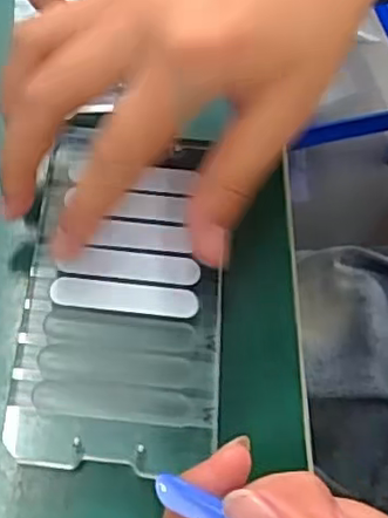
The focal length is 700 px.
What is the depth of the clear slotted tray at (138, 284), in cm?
24.6
